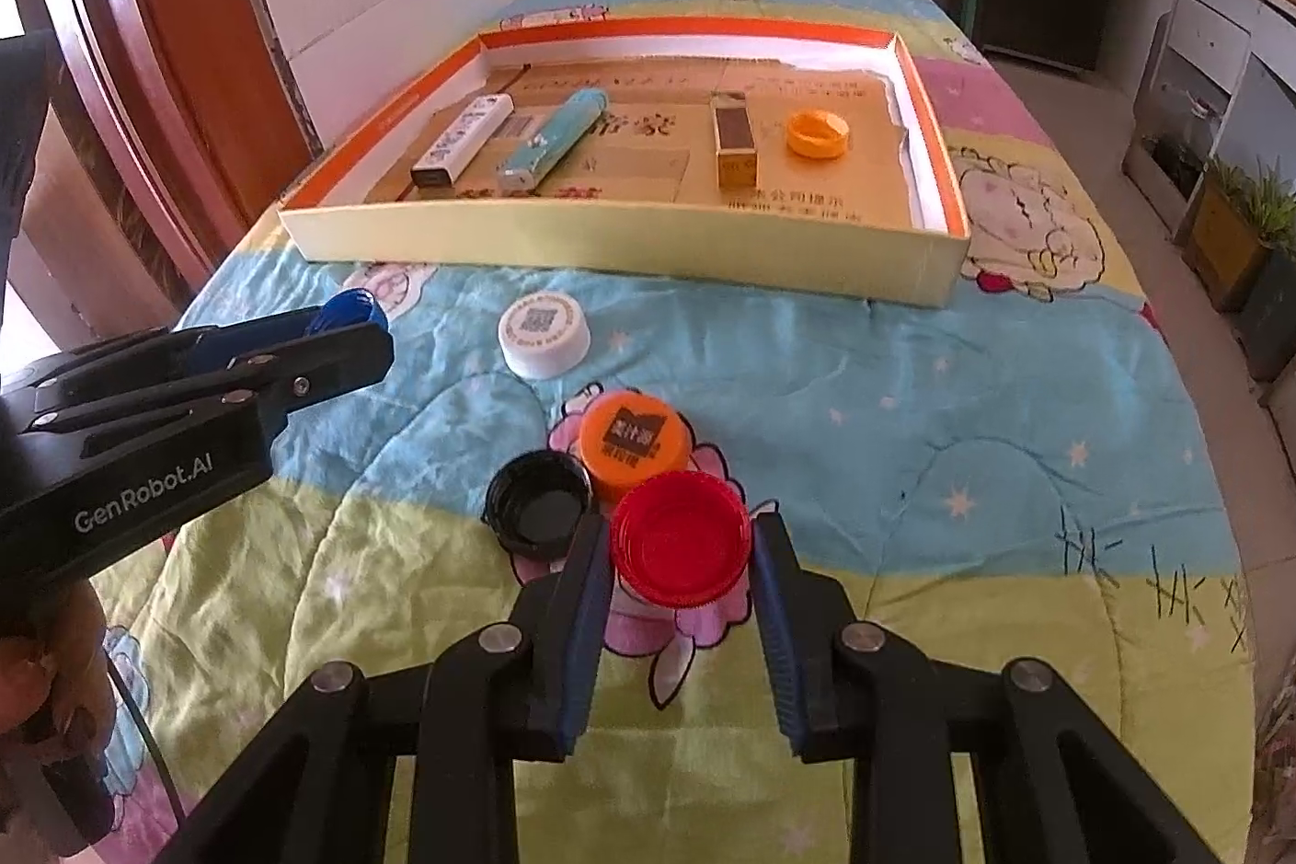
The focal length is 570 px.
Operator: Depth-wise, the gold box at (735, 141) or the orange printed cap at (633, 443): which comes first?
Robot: the orange printed cap
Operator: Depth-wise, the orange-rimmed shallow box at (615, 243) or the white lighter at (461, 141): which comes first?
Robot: the orange-rimmed shallow box
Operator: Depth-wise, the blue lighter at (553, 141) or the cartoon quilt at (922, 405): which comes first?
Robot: the cartoon quilt
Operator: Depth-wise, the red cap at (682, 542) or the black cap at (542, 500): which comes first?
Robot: the red cap
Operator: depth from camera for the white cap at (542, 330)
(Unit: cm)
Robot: roughly 17.8 cm
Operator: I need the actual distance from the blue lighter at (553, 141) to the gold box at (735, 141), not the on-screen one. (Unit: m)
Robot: roughly 0.090 m
